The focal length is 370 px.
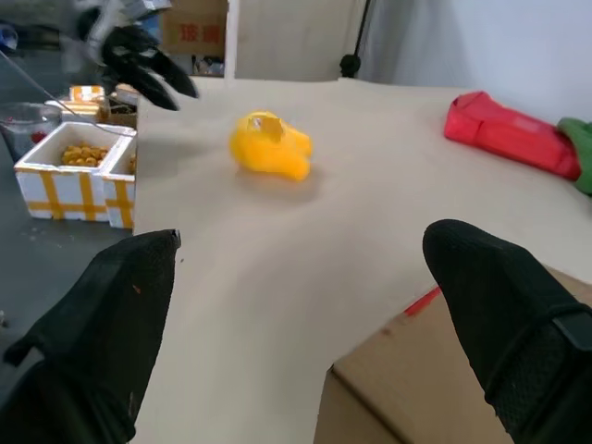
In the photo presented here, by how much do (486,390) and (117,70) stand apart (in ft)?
1.522

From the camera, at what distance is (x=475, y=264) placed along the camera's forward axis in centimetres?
7.7

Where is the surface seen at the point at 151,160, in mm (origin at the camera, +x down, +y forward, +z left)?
(-66, 404, 154)

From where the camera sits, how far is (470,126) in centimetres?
58.6

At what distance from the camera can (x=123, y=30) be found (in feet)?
1.341

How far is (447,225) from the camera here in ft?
0.314

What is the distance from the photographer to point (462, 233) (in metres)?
0.088

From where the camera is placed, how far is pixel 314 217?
0.359 m

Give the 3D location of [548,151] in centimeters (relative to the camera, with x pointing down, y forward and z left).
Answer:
(-10.3, 54.3, -38.7)

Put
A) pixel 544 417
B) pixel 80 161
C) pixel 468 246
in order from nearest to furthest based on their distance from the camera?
pixel 544 417 → pixel 468 246 → pixel 80 161

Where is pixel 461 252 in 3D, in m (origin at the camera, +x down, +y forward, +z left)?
(0.008, 0.083, -0.039)

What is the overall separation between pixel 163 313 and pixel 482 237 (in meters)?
0.076

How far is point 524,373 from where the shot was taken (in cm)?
6.3

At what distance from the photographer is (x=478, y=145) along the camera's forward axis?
592 mm

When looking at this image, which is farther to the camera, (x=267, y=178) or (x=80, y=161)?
(x=80, y=161)

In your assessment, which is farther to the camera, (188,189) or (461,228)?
(188,189)

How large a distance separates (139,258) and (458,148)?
608mm

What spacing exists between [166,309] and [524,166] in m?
0.631

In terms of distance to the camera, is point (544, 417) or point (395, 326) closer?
point (544, 417)

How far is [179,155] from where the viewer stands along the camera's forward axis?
1.379 feet

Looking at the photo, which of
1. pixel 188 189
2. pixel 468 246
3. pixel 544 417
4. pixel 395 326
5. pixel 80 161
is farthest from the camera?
pixel 80 161

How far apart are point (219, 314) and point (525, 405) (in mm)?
206

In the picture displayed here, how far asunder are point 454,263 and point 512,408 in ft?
0.104
